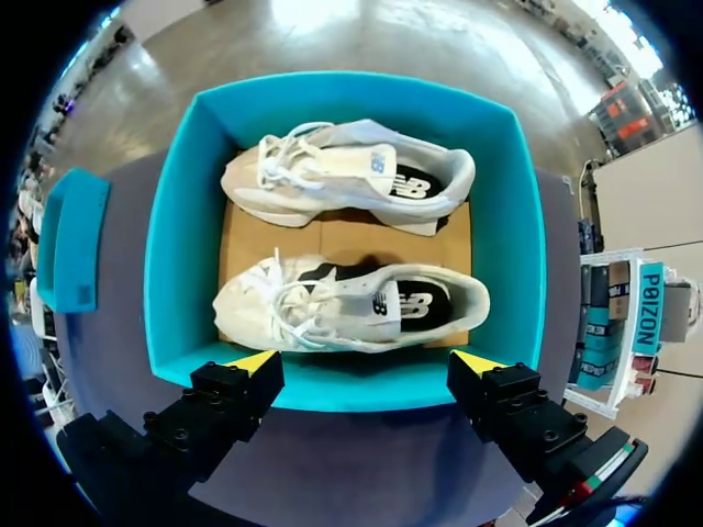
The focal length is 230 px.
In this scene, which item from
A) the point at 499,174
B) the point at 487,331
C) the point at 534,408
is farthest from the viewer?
the point at 487,331

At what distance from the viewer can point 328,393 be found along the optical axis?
162 mm

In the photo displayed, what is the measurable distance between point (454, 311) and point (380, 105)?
245 mm

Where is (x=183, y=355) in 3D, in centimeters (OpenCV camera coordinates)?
(-19.9, 9.3, 18.0)

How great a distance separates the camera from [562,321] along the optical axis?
0.328 m

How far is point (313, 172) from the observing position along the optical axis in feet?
0.634

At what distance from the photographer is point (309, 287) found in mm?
208

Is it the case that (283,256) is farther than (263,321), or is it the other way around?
(283,256)

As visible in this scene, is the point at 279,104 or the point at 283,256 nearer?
the point at 279,104

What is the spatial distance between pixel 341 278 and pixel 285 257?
0.370ft

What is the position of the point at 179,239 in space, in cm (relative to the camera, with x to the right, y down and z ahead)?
(-19.5, -3.1, 18.1)

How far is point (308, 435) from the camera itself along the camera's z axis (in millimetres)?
274

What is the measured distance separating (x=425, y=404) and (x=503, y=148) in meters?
0.282

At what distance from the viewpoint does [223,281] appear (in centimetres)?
27.1

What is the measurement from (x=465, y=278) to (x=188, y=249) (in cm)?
28.8

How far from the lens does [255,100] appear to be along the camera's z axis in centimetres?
18.4

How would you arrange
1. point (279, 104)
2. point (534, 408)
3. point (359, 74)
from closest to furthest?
point (534, 408), point (359, 74), point (279, 104)

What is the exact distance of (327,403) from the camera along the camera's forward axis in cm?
14.8

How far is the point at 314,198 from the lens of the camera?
0.220m

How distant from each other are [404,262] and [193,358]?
0.281 m

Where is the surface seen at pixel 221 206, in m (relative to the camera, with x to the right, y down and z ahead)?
(-0.199, -0.086, 0.263)

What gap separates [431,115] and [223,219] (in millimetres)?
300

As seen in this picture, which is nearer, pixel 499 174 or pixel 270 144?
pixel 270 144
